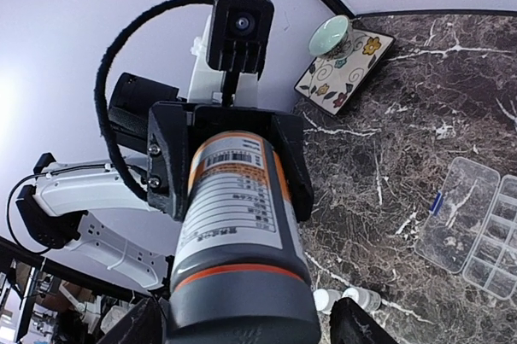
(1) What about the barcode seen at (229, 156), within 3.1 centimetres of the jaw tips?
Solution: No
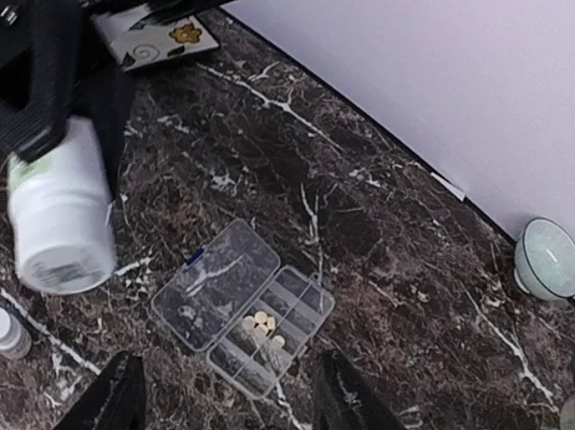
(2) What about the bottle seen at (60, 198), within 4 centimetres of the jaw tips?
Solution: No
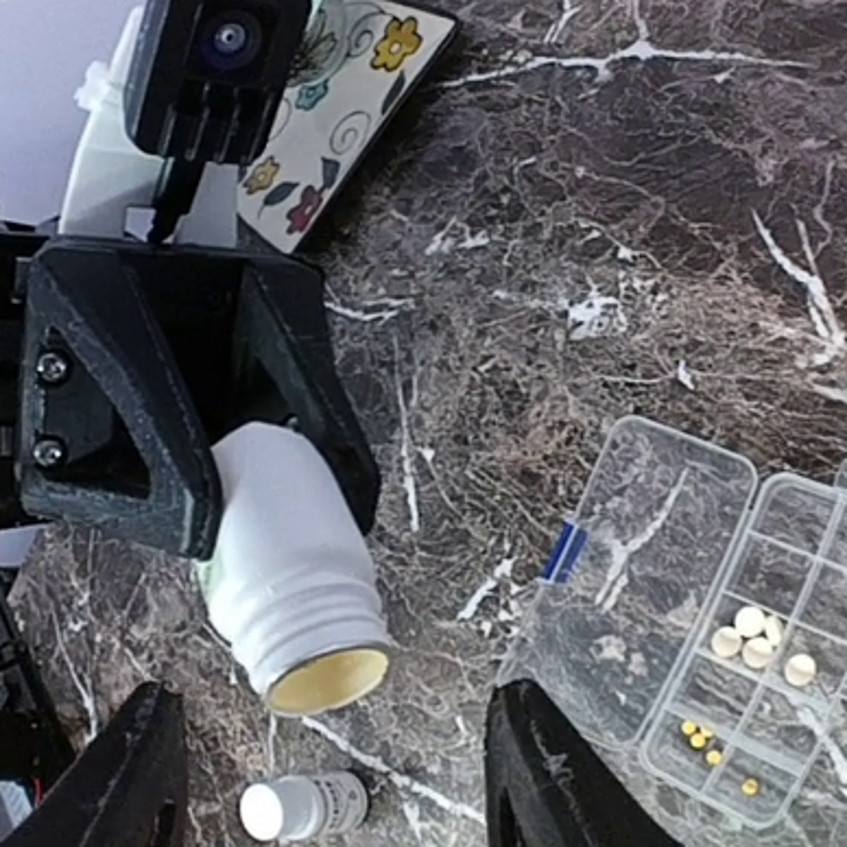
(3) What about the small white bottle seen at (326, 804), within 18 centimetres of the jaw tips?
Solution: No
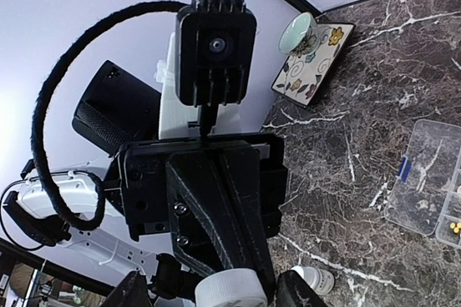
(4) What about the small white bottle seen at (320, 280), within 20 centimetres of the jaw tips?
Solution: No
